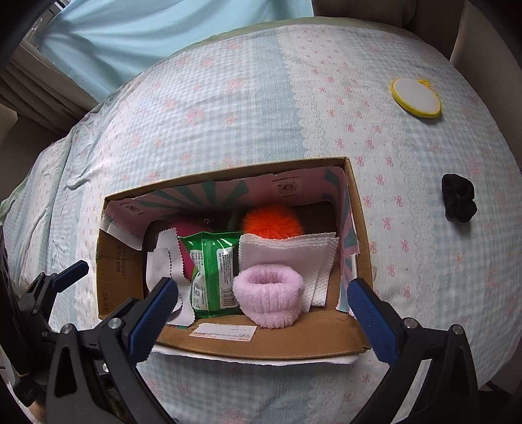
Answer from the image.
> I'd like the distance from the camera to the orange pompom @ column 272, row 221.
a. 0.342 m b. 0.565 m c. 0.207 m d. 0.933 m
c
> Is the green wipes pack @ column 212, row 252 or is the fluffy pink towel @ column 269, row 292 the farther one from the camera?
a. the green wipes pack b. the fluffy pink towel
a
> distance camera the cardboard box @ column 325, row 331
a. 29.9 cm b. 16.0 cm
b
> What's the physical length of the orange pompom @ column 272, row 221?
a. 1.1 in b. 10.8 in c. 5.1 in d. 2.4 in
d
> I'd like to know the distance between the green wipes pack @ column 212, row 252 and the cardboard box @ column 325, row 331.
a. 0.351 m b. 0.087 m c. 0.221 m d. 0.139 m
d
